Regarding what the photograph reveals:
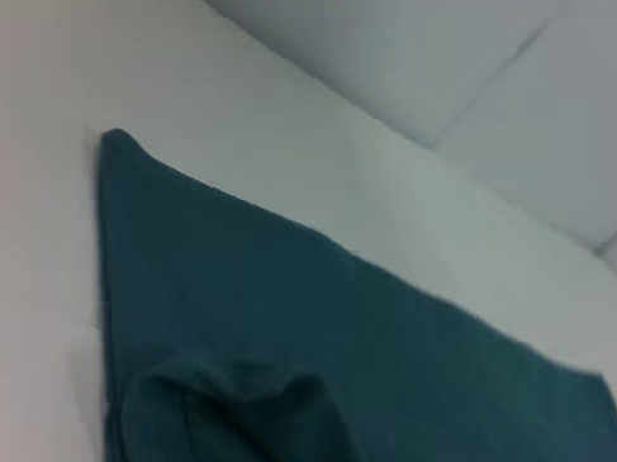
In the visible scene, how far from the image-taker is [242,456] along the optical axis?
0.347 meters

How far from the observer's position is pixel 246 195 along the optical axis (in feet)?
1.818

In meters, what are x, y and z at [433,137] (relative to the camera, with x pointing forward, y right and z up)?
(1.003, 0.162, 0.122)

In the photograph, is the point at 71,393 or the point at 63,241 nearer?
the point at 71,393

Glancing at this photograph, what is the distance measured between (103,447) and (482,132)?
80.4 centimetres

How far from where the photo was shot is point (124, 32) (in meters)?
0.634

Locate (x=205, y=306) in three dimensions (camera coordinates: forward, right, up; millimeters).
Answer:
(418, -56, -41)

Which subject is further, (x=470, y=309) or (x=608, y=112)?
(x=608, y=112)

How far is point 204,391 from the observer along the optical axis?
13.81 inches

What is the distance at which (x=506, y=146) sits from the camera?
1.039 meters

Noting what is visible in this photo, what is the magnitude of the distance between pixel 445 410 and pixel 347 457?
0.171 m

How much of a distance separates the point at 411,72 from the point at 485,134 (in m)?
0.150

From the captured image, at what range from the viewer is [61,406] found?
307 mm

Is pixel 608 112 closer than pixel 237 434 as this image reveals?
No

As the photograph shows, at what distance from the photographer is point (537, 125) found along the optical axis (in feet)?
3.383

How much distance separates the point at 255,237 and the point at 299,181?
139mm

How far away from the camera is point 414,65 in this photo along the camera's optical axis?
0.935 m

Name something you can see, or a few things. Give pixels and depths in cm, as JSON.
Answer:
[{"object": "pale panelled wall", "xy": [479, 39], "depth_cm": 93.4}]
